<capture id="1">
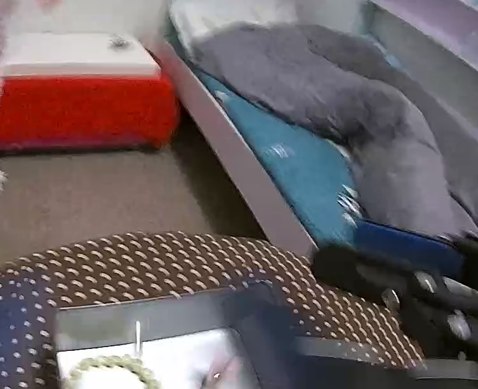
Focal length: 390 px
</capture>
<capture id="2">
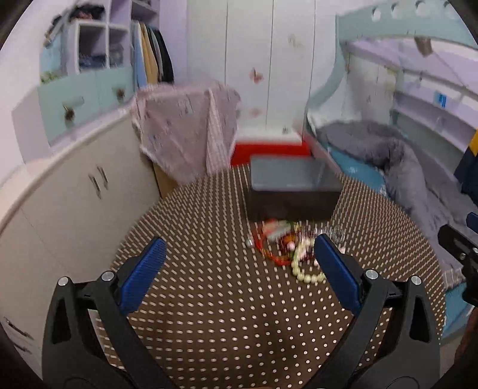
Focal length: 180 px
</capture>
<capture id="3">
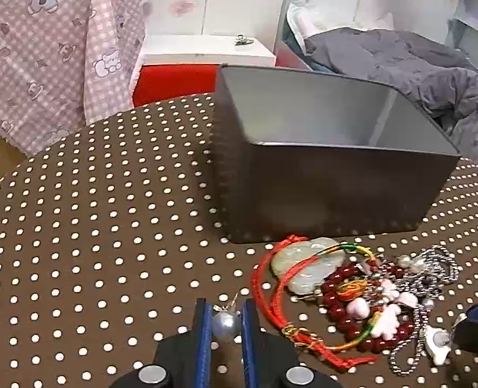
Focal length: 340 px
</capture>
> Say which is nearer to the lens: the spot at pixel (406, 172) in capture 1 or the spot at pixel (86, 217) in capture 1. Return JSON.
{"estimate": "spot at pixel (406, 172) in capture 1"}
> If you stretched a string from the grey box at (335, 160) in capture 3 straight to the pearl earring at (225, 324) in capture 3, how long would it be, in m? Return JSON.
{"estimate_m": 0.1}
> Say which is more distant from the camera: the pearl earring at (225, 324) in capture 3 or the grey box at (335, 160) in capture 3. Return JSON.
{"estimate": "grey box"}
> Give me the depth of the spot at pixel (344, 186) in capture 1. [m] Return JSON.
{"estimate_m": 1.1}
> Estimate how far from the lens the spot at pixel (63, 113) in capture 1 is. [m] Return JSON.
{"estimate_m": 1.2}
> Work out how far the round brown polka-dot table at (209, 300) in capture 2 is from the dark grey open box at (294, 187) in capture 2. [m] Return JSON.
{"estimate_m": 0.2}
